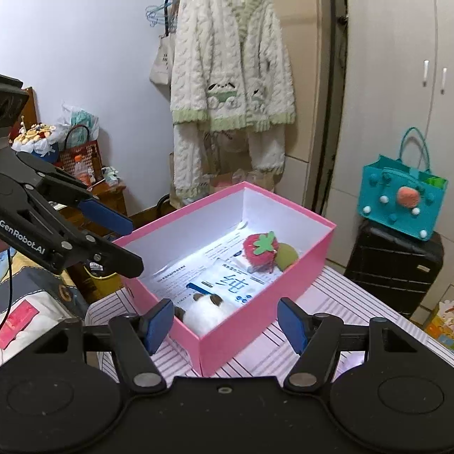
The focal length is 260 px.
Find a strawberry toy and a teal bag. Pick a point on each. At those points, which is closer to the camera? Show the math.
Strawberry toy: at (260, 247), depth ≈ 42.5 cm
Teal bag: at (409, 211), depth ≈ 70.6 cm
Compare the depths: 42.5 < 70.6
Answer: strawberry toy
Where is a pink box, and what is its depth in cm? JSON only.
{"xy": [162, 243], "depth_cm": 42.4}
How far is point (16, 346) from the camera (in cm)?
52.5
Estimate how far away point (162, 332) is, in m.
0.113
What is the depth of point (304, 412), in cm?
4.5
